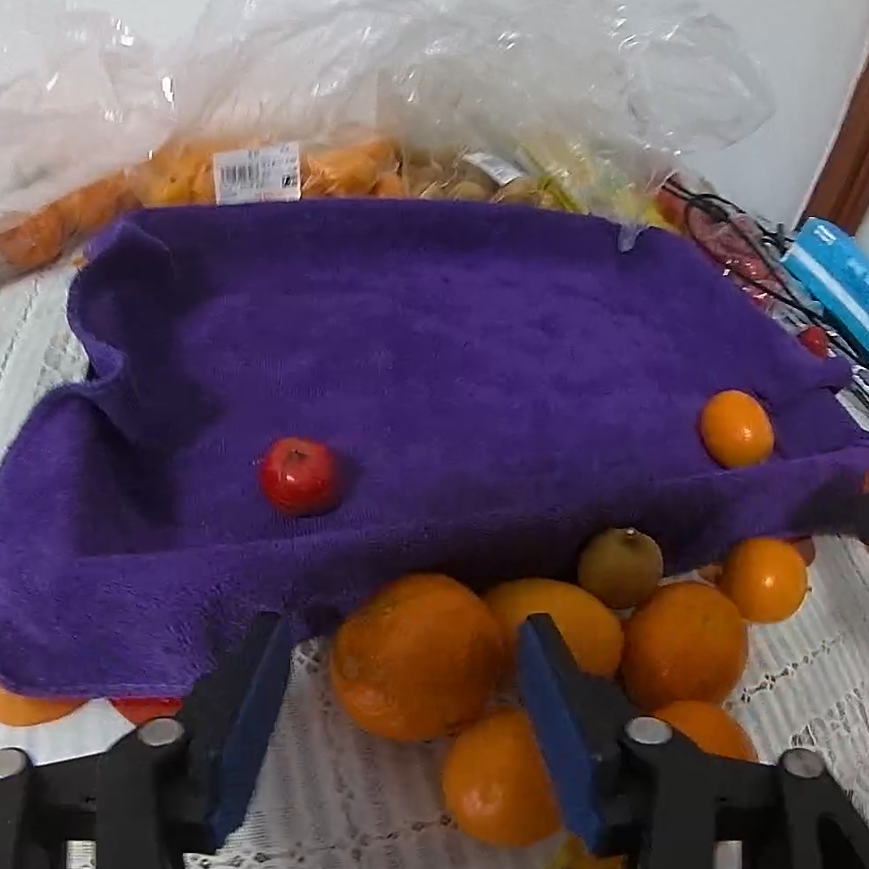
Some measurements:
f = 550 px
<question>A person facing the same way as the camera: which side of the large orange at [417, 654] is the small orange at [736, 429] on for them, right or left?</question>
<answer>Right</answer>
<question>The arm nudges the large orange at [417, 654] directly toward the small orange at [736, 429]. In which image direction does the large orange at [417, 654] move, left or right?</question>
<answer>Right</answer>
